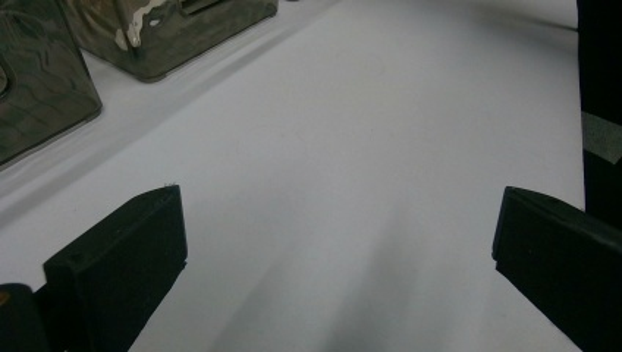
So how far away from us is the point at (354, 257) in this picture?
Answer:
14.7 cm
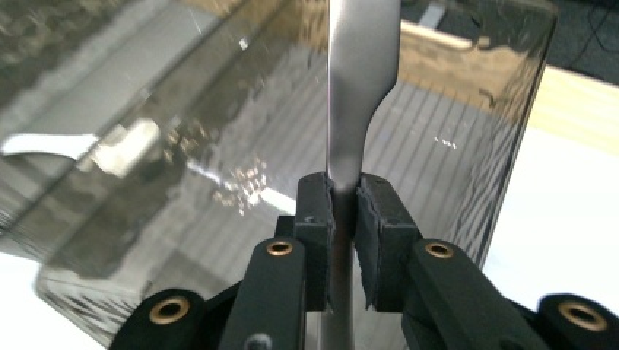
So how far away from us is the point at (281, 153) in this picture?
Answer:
23.2 cm
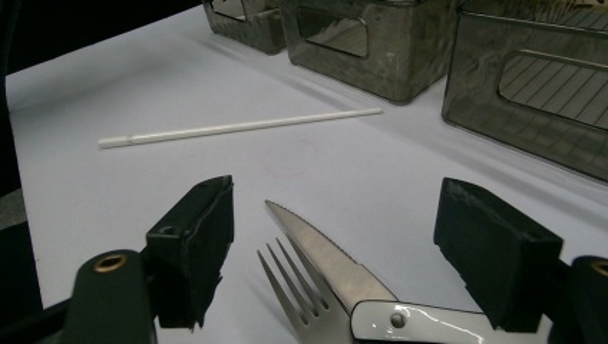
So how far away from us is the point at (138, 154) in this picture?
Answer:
26.3 cm
